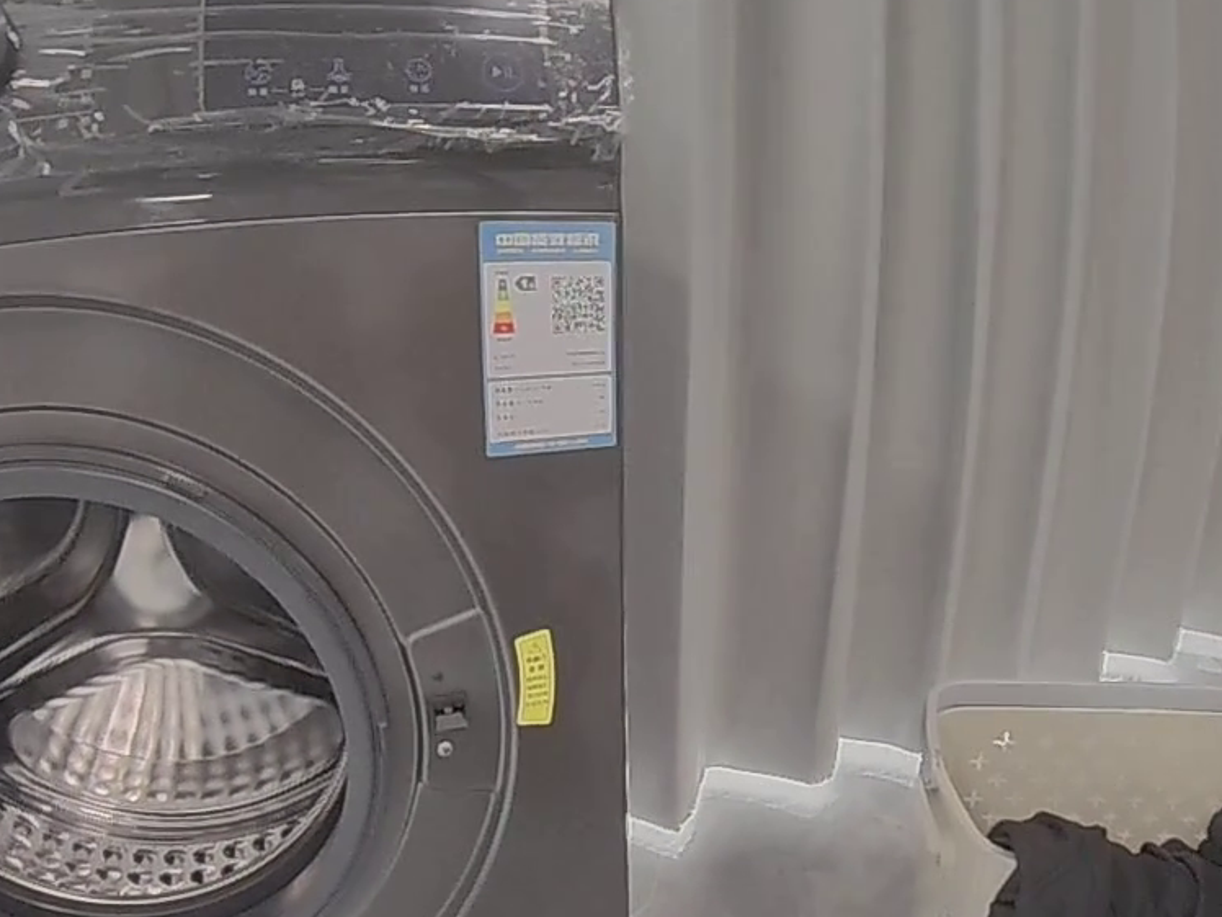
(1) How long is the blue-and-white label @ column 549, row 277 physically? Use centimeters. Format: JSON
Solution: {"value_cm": 10.9}
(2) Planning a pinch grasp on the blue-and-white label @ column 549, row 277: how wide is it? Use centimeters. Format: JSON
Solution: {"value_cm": 6.4}
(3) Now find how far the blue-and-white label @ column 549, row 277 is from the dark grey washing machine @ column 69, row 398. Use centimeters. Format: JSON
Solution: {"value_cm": 22.3}
